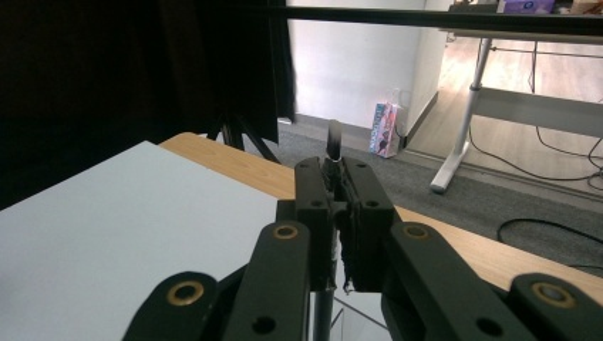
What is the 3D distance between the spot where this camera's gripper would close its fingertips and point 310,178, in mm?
16

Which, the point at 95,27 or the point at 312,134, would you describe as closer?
the point at 95,27

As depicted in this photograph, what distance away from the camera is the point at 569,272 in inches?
14.72

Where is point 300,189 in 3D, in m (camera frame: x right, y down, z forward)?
(0.000, 0.006, 0.090)

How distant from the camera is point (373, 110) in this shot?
173.2 centimetres

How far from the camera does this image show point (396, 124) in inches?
63.91

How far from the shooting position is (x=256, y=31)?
130.7 cm

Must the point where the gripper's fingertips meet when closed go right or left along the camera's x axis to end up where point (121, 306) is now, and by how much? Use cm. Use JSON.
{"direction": "left", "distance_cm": 21.1}

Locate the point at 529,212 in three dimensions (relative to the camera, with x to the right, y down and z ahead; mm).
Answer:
(993, 184, 1332)

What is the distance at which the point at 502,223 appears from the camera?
128.4 cm

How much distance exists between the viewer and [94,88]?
1201 millimetres

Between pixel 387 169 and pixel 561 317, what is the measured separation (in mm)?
1632

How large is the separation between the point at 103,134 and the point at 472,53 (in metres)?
3.325

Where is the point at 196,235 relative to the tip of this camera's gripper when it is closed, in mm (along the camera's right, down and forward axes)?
(-153, 84, 316)

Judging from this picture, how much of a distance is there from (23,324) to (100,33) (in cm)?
117.2

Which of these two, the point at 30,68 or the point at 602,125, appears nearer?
the point at 30,68

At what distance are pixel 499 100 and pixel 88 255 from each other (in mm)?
1635

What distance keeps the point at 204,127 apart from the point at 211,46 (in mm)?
415

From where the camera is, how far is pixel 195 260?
0.392 metres

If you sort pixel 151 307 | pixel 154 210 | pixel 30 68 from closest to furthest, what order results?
1. pixel 151 307
2. pixel 154 210
3. pixel 30 68

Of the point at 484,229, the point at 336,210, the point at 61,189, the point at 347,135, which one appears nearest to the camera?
the point at 336,210

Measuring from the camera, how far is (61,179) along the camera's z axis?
3.913ft

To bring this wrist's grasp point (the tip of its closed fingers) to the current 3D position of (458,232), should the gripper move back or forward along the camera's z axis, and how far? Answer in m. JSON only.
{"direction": "forward", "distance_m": 0.321}

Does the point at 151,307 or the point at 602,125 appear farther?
the point at 602,125

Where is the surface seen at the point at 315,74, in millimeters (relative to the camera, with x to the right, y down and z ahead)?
(84, -571, 1845)

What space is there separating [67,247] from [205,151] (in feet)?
0.983

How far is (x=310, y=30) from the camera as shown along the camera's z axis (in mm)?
1713
